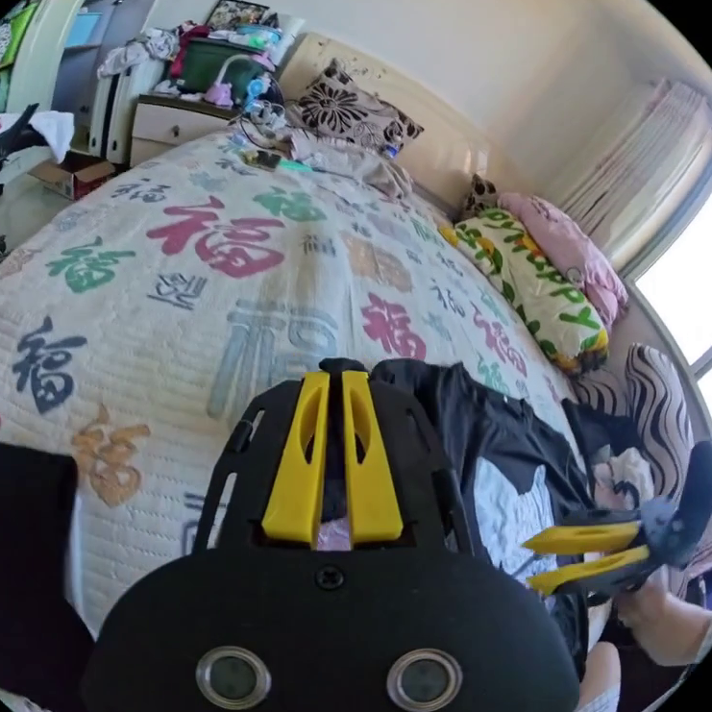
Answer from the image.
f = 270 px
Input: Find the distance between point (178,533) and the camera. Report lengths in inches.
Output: 6.7 in.
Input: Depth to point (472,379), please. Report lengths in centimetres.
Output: 52.3 cm.
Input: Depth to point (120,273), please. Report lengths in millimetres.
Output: 284 mm.
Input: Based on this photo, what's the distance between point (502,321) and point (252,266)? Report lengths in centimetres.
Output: 93.6 cm.
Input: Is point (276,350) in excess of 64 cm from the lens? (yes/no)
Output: No.
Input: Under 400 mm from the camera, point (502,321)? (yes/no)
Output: No.
